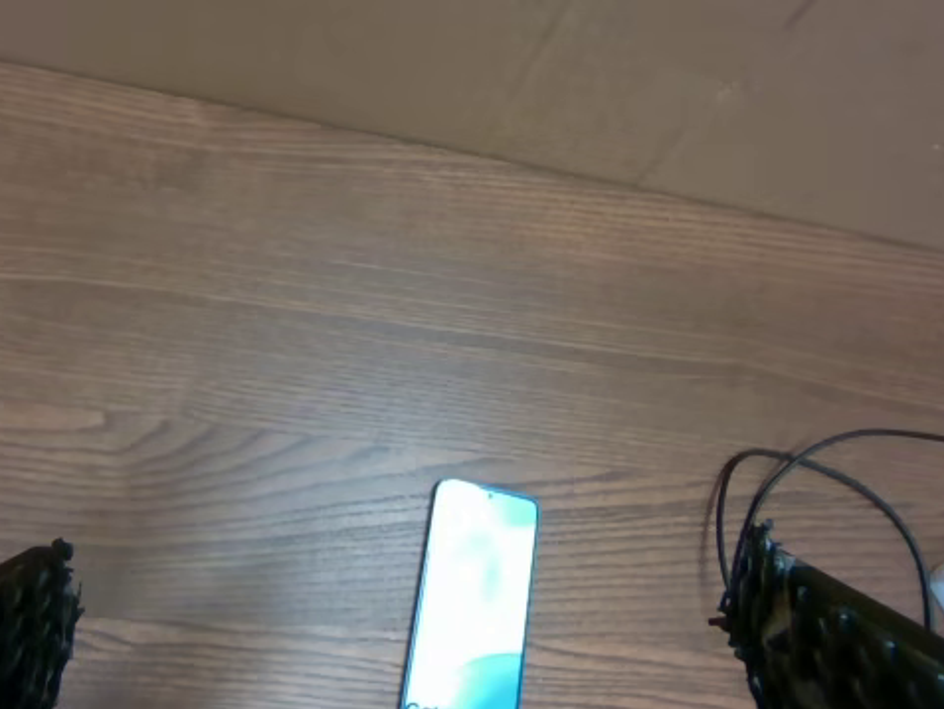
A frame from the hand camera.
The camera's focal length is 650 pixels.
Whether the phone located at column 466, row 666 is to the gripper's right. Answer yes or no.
Yes.
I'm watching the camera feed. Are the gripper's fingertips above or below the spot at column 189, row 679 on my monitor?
Above.
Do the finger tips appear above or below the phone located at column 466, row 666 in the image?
Above.
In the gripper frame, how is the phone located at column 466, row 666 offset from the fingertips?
Right by 5.1 cm / down by 28.3 cm / forward by 20.9 cm.
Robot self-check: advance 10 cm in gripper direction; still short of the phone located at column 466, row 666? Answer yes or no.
Yes.
